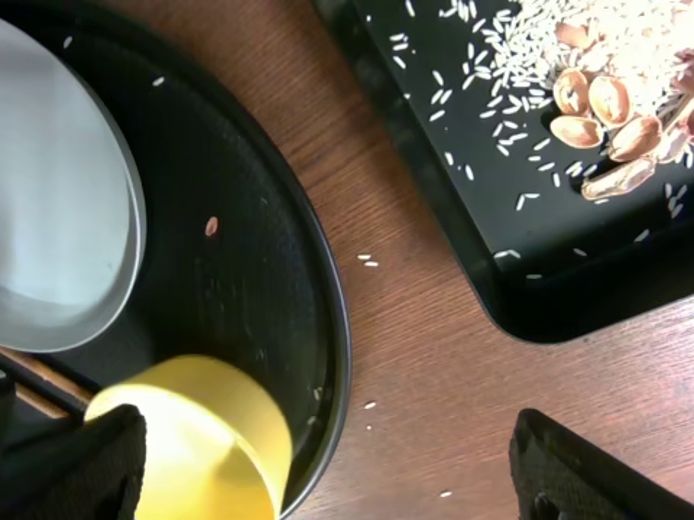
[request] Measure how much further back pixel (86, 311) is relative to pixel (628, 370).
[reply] 4.7 cm
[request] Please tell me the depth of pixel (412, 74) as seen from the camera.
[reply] 20.6 cm
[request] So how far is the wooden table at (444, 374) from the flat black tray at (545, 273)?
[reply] 7.5 cm
